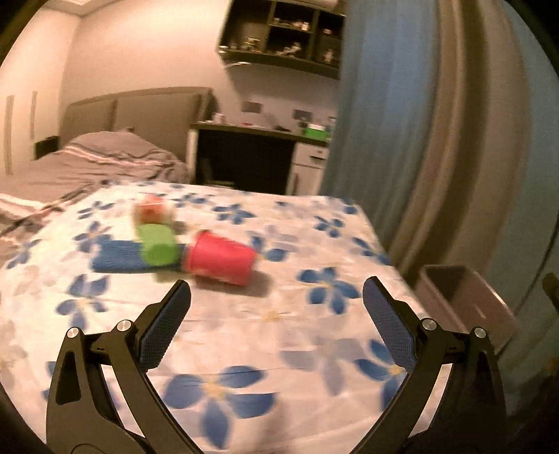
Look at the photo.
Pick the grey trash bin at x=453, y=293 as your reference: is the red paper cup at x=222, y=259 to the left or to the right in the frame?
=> left
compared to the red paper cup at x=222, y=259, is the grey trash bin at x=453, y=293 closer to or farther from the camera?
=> farther
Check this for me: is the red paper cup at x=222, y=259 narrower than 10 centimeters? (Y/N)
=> Y
